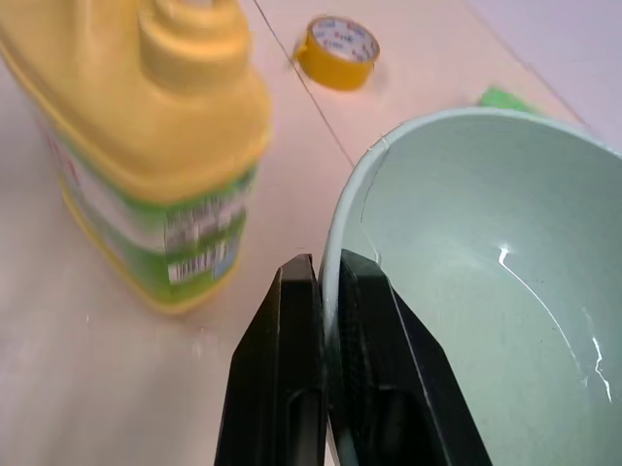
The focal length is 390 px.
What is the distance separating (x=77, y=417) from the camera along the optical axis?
189mm

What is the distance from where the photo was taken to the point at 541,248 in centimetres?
14.9

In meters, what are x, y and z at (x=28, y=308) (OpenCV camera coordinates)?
(-0.152, 0.042, 0.207)

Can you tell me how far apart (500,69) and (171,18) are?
49.4 cm

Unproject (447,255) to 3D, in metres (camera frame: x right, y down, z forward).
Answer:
(0.053, 0.009, 0.144)

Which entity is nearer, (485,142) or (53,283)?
(485,142)

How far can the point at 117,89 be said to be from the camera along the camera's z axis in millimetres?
107

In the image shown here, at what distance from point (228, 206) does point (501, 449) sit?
0.123m

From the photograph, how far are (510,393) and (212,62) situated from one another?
0.470ft

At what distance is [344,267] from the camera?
0.078 m

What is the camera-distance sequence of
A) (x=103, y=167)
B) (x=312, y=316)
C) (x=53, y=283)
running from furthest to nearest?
(x=53, y=283), (x=103, y=167), (x=312, y=316)

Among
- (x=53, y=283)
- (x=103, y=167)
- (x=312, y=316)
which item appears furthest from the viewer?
(x=53, y=283)

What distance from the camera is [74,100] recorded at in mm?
112

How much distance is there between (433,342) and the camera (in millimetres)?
66

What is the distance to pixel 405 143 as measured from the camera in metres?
0.110

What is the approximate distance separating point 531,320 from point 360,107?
27.1 centimetres

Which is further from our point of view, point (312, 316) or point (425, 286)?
point (425, 286)

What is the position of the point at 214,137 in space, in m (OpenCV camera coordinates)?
(-0.028, -0.029, 0.116)

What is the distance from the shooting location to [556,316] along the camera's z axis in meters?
0.147

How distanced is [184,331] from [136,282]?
0.136ft

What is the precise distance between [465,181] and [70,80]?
13.1 centimetres

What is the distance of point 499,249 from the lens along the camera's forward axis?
0.151 m

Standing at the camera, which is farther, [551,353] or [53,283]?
[53,283]
